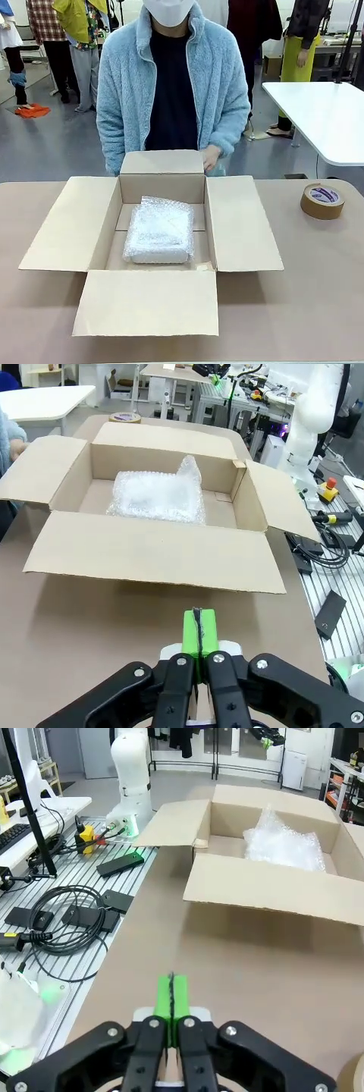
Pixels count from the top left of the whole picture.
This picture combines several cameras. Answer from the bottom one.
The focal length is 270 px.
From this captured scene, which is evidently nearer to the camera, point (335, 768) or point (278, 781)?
point (335, 768)

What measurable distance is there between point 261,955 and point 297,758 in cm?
412.0

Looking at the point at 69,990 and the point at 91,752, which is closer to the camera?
the point at 69,990

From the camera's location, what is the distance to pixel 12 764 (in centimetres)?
46.7

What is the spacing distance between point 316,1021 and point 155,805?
307.5 centimetres

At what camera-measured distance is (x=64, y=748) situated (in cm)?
389.9

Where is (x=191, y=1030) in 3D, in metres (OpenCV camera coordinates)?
(0.004, 0.047, 0.099)

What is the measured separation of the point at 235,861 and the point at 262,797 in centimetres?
31.9

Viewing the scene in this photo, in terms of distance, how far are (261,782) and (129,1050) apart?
14.686 feet

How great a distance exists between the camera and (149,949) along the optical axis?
0.447m

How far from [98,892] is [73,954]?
0.197 m

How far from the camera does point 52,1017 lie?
488 millimetres

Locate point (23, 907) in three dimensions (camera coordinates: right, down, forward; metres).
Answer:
(-0.481, -0.010, 0.724)

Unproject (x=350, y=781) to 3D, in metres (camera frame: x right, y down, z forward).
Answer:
(1.934, -1.443, 2.405)

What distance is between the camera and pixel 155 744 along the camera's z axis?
386.1 cm

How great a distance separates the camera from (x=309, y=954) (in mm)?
437

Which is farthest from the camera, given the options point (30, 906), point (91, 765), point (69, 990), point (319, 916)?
point (91, 765)

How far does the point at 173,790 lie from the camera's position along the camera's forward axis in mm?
3418

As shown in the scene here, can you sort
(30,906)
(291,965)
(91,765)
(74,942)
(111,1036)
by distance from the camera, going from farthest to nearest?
(91,765), (30,906), (74,942), (291,965), (111,1036)

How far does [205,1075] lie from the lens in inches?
2.88

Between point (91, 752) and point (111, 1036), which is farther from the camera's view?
point (91, 752)

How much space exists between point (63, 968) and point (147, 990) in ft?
0.982

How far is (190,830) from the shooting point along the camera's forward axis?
0.521 meters
